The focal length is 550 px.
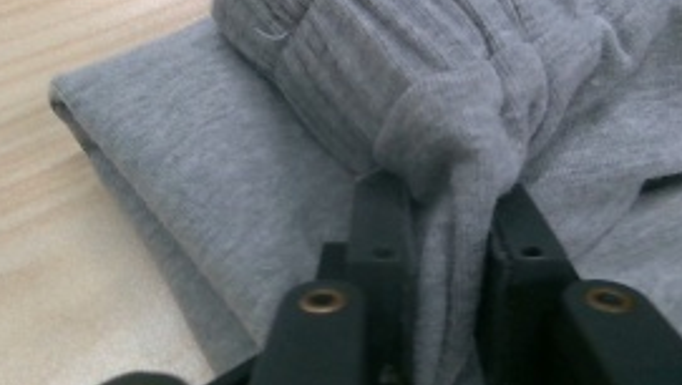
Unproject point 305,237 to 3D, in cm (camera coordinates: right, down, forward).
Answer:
(-0.6, 0.8, 9.4)

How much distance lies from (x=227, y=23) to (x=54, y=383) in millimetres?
75

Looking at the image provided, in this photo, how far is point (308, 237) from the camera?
0.094 m

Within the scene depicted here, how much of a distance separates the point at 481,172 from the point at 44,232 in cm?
9.0

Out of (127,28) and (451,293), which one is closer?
(451,293)

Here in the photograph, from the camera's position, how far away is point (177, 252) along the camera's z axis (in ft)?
0.326

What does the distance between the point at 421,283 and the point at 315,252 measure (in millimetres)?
20

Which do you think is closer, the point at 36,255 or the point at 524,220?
the point at 524,220

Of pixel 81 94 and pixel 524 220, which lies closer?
pixel 524 220

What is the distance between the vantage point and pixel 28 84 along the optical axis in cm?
13.2

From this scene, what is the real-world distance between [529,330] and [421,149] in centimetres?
3.3

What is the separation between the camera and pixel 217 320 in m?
0.093

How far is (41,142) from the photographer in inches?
4.95

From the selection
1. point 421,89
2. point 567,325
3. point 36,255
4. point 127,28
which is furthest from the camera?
point 127,28

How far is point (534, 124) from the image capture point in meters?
0.096

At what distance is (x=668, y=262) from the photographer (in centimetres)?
10.9

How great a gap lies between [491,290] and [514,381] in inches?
0.50

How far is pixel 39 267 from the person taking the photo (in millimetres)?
114

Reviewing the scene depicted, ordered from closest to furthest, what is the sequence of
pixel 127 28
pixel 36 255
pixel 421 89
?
pixel 421 89 → pixel 36 255 → pixel 127 28

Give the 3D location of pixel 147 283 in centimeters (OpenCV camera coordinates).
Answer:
(-3.9, 1.8, 11.4)

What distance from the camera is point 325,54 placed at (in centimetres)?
9.6

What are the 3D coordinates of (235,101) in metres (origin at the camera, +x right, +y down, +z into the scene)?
(-0.020, -0.017, 0.104)

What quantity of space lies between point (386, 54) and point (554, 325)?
50 mm
